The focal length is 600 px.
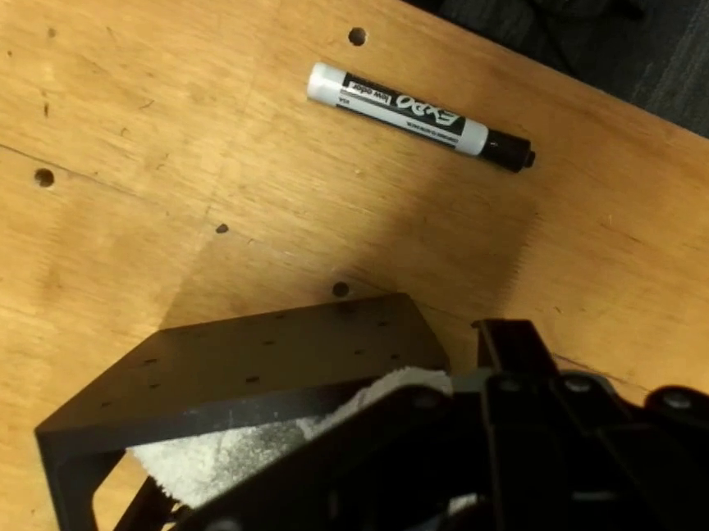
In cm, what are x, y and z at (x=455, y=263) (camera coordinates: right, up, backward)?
(5.6, 0.1, -32.6)

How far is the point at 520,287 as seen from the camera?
329 millimetres

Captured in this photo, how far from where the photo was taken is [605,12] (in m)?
1.172

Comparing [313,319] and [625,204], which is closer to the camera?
[313,319]

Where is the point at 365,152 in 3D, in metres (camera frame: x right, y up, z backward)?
(0.006, 0.059, -0.317)

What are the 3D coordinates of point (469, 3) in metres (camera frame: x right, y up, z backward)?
(0.225, 0.508, -1.163)

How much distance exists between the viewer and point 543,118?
31.7cm

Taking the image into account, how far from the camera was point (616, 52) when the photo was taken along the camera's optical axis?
118.4 cm

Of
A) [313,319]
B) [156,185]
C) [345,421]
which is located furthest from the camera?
[156,185]

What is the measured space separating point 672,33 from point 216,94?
1.189 metres

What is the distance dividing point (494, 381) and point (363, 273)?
0.202 metres

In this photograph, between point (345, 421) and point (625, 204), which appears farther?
point (625, 204)

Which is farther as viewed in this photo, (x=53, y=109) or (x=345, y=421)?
(x=53, y=109)

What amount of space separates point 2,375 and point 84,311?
0.055 meters

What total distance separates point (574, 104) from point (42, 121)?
272 mm

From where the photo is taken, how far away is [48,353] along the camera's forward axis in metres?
0.328

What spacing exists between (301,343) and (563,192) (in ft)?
0.553

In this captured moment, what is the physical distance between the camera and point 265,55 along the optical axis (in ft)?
1.018

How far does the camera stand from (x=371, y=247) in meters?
0.324

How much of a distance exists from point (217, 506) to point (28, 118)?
0.284 m

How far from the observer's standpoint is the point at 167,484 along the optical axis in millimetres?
241

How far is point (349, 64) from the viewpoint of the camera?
31.2cm

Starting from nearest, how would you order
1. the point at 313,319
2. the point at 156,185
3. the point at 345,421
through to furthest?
the point at 345,421 < the point at 313,319 < the point at 156,185
